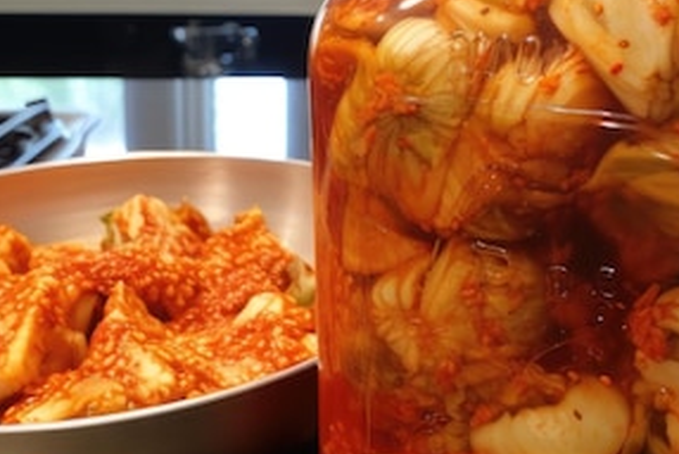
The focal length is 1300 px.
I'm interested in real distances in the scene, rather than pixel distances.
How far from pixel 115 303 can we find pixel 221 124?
0.91 meters

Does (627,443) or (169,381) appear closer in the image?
(627,443)

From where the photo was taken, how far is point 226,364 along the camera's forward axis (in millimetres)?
553

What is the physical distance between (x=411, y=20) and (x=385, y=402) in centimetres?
13

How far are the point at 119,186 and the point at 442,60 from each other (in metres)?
0.45

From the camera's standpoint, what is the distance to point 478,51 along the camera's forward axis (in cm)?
40

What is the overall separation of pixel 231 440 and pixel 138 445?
40 mm

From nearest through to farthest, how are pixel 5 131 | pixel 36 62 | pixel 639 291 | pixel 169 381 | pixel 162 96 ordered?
pixel 639 291, pixel 169 381, pixel 5 131, pixel 162 96, pixel 36 62

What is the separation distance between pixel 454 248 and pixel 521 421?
59 millimetres

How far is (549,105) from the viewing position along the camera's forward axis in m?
0.39

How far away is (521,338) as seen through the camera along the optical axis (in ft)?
1.34

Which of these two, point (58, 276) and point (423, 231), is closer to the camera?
point (423, 231)

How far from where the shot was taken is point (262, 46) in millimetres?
2828

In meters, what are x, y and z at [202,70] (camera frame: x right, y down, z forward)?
(-0.28, -0.32, 2.66)

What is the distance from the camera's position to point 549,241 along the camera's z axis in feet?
1.32

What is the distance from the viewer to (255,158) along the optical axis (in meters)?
0.84

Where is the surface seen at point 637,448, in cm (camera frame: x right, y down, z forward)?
(9, 7, 40)

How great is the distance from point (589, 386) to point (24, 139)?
3.36 ft

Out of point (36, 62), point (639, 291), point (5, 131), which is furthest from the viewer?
point (36, 62)

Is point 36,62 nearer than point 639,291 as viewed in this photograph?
No

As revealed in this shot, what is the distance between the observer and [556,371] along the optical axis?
41cm

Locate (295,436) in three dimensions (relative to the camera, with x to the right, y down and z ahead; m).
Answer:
(-0.02, 0.08, 0.52)

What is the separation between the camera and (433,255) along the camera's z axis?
0.42 metres
